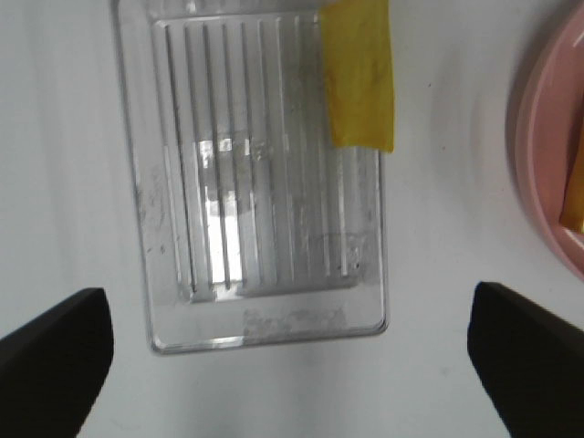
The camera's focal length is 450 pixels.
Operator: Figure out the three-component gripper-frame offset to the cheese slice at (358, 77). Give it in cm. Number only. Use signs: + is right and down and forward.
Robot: (3.9, -4.7, 15.3)
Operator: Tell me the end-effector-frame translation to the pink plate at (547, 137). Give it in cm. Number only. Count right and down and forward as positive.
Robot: (16.3, -0.8, 17.4)
